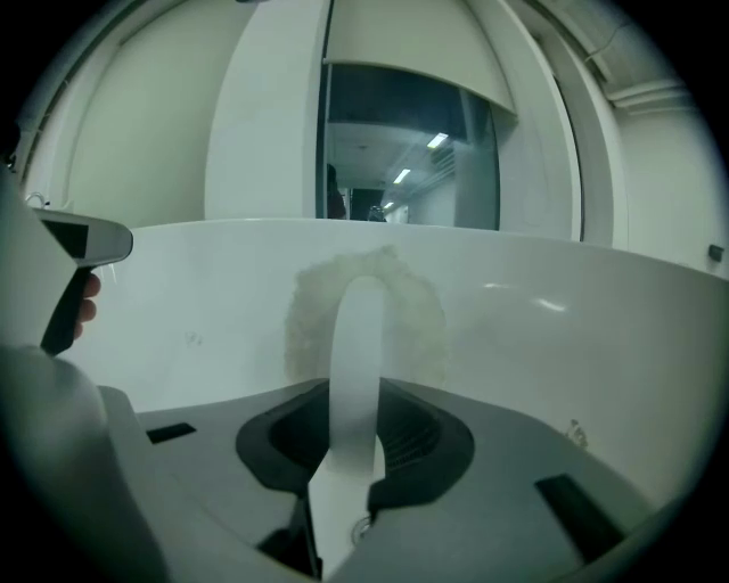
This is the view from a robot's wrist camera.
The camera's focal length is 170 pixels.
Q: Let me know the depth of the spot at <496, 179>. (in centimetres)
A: Maybe 62.2 cm.
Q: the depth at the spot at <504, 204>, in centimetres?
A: 61.7 cm.
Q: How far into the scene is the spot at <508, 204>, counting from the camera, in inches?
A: The depth is 23.4 in.
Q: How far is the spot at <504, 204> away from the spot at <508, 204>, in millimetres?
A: Close to 25 mm.
